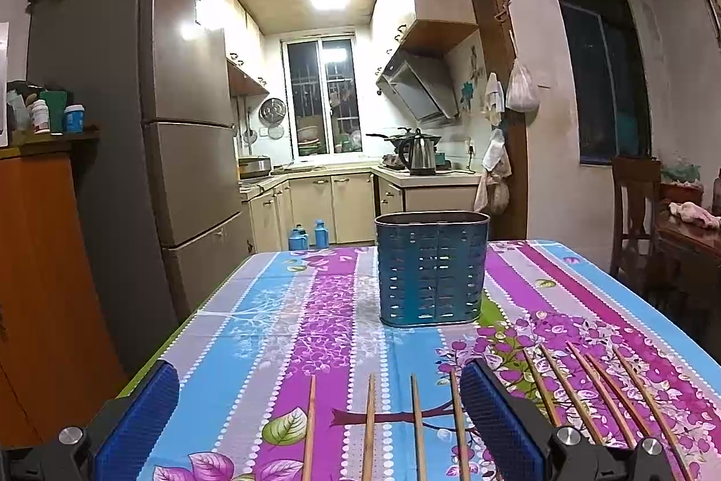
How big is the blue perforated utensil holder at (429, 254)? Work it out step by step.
True span ≈ 16.0 cm
Edge pixels: (432, 212), (436, 325)
Apparent span = sqrt((436 - 432)^2 + (325 - 212)^2) = 113 px
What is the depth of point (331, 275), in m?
0.679
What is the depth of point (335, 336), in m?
0.461
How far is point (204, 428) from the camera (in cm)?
30.7
